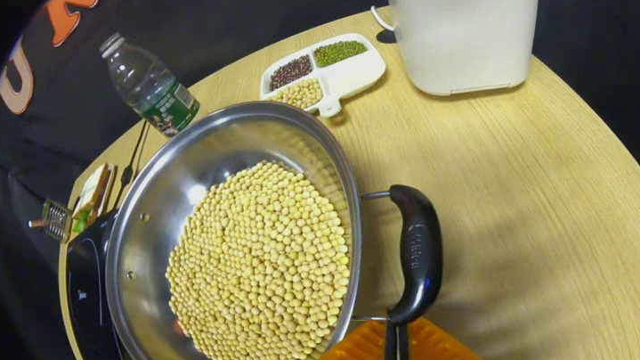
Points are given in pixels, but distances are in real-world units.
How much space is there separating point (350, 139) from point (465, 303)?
174 mm

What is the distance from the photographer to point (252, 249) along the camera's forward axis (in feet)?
0.764

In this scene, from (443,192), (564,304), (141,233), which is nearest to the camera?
(564,304)

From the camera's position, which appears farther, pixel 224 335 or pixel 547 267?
pixel 224 335

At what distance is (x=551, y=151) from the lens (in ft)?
0.561

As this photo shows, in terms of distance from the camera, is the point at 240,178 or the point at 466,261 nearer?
the point at 466,261

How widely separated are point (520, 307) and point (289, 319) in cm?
15.5

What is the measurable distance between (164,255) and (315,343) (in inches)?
7.76

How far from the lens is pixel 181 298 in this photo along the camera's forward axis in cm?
24.0

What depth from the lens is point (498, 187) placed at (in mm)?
174

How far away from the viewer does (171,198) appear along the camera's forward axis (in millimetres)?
287

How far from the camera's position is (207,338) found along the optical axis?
20.6 cm

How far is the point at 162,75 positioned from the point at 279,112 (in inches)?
7.29

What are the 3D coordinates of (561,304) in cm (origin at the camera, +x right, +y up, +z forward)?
(14.0, -8.2, 11.5)

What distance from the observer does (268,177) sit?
261mm

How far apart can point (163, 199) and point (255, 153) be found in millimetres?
118

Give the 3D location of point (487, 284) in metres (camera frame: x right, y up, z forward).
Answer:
(0.098, -0.070, 0.144)

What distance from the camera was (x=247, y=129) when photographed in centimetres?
26.1

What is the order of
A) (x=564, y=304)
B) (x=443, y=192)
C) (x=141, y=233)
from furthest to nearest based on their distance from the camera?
(x=141, y=233)
(x=443, y=192)
(x=564, y=304)

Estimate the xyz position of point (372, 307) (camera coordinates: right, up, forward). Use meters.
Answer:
(0.031, -0.094, 0.172)

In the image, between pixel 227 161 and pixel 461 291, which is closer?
pixel 461 291

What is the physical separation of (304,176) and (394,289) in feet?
0.409

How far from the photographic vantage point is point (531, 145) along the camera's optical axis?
18.0cm
